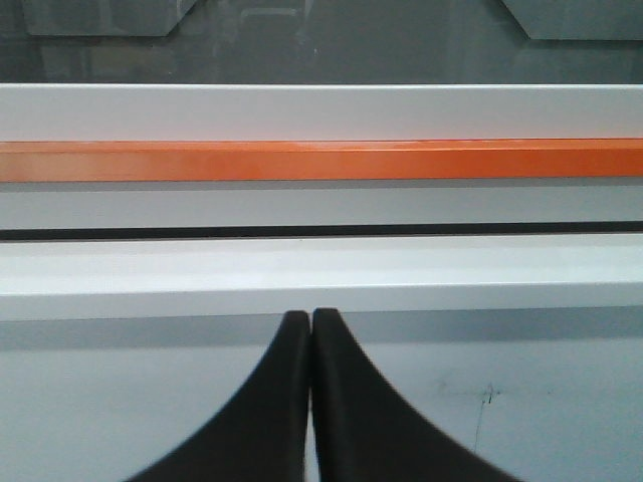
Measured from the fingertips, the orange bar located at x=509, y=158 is 25.4 centimeters away.
